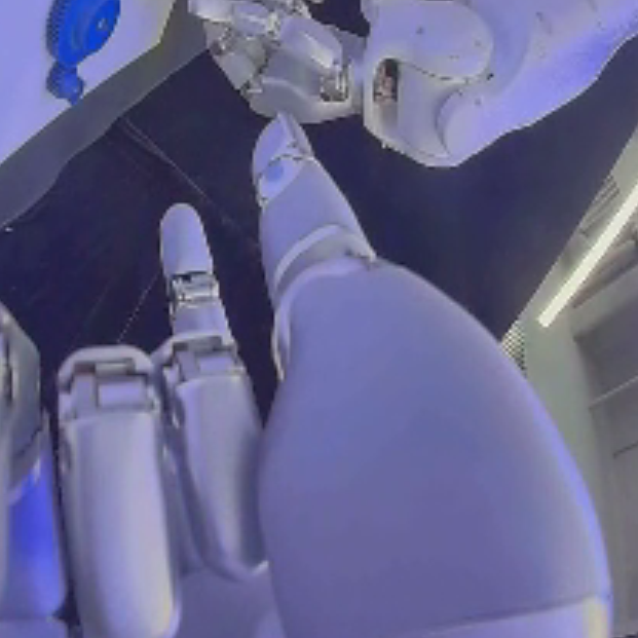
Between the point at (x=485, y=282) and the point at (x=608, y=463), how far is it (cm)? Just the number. 208.3
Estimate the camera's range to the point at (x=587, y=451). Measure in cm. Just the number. 228.7
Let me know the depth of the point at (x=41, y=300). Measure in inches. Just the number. 26.9
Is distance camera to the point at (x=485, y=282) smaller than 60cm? No.
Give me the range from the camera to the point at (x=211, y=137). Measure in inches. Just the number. 38.1
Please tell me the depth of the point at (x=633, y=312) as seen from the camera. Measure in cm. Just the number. 237.4
